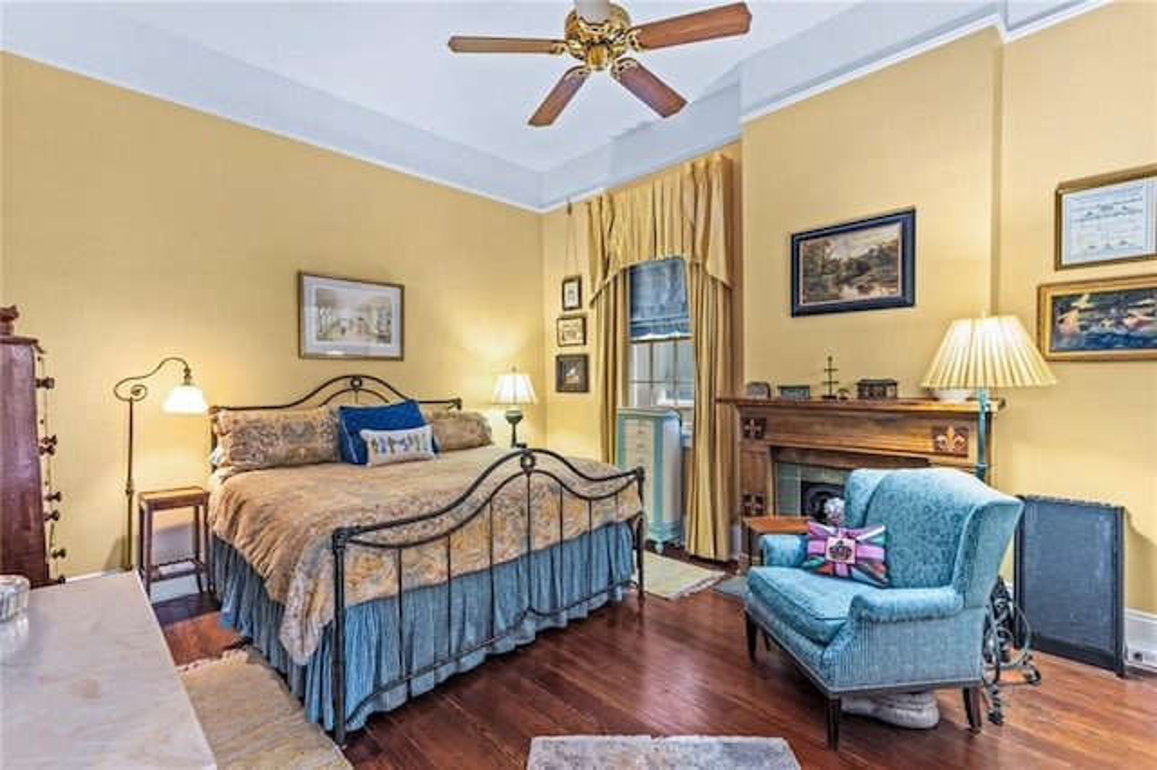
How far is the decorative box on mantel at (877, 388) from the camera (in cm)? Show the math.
Edge pixels: (856, 388), (898, 388)
Real span: about 24.9 cm
Apparent span = 898 - 856 = 42 px
Focal length: about 540 px
Distance from the camera = focal length * real span / apparent span = 540 * 24.9 / 42 = 320.1 cm
